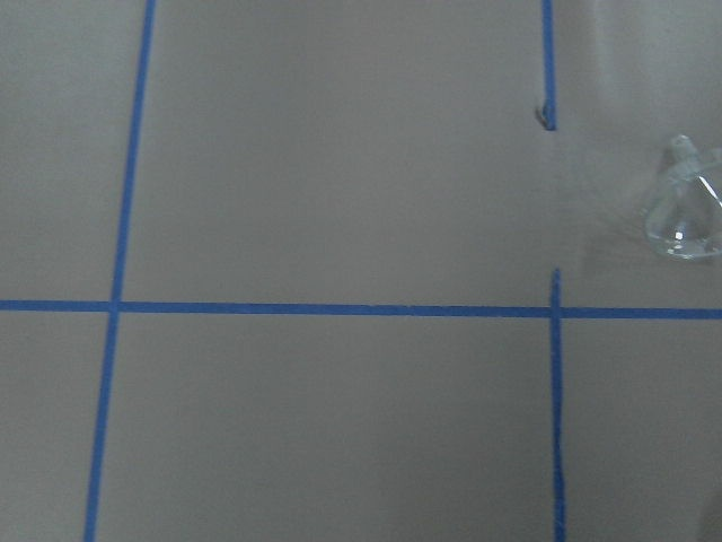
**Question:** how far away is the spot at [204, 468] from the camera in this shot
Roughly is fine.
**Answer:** 44 centimeters, roughly.

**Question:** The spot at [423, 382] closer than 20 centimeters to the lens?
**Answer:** no

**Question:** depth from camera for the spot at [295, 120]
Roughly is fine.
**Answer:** 49 centimeters, roughly.

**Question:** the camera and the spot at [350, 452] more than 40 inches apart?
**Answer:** no

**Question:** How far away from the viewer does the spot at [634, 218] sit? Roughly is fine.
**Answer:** The depth is 48 centimeters.

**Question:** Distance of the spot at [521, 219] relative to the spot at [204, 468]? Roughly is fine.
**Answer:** About 35 centimeters apart.

